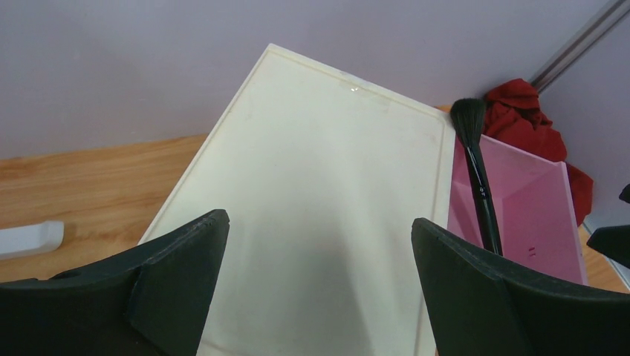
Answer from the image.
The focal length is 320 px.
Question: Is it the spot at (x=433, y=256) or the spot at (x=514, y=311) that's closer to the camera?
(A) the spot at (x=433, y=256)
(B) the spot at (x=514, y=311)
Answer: B

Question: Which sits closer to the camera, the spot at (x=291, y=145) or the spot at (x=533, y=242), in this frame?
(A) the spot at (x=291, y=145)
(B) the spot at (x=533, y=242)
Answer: A

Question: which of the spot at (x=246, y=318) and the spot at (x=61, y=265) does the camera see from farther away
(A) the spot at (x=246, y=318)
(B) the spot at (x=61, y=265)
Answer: B

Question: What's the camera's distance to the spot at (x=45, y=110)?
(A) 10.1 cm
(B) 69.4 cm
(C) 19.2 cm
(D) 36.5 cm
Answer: D

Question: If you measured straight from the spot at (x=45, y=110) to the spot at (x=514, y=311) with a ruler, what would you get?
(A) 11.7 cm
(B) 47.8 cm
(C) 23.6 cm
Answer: B

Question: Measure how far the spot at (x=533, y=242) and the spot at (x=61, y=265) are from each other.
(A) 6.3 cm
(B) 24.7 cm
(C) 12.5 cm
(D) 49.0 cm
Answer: D

